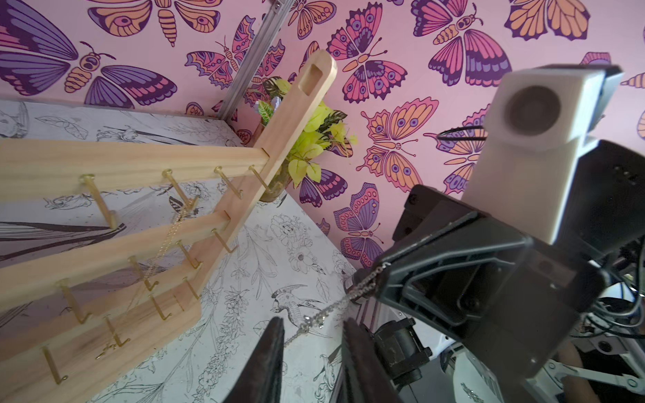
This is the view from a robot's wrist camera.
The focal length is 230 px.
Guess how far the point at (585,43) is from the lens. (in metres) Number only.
0.485
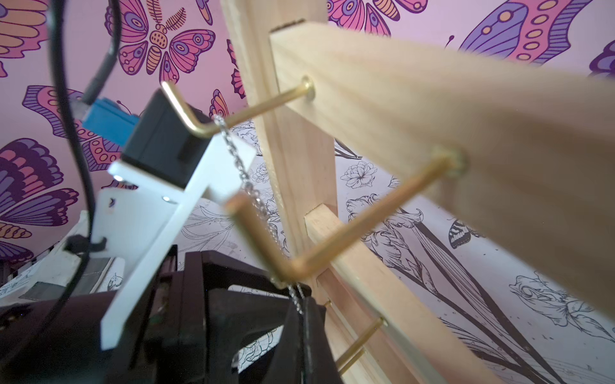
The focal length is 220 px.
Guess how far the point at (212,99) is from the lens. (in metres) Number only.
0.594
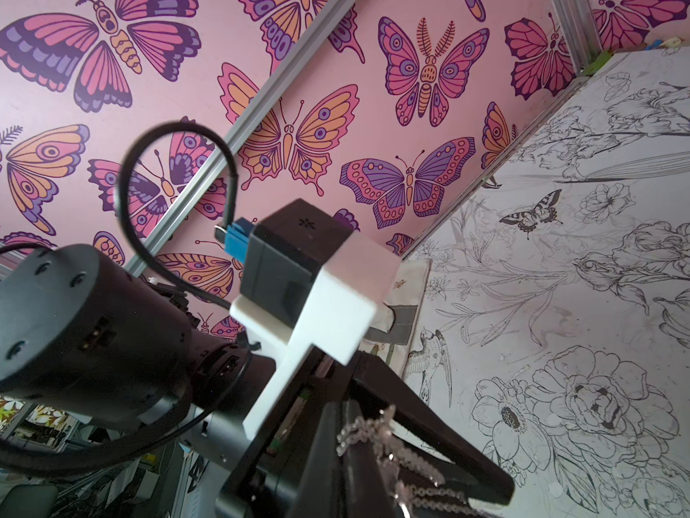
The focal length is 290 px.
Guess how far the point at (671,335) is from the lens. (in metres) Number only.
0.285
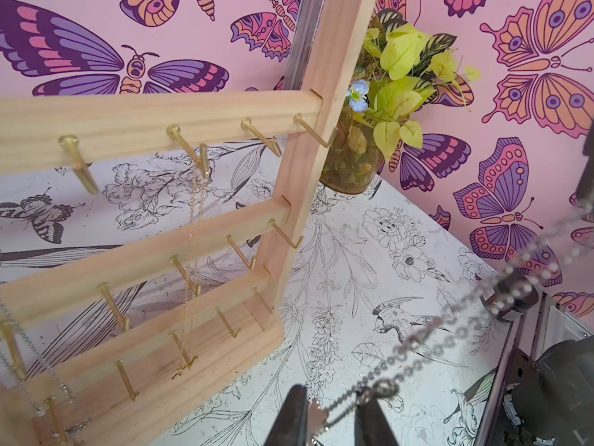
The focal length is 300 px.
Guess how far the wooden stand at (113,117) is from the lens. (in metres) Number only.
0.138
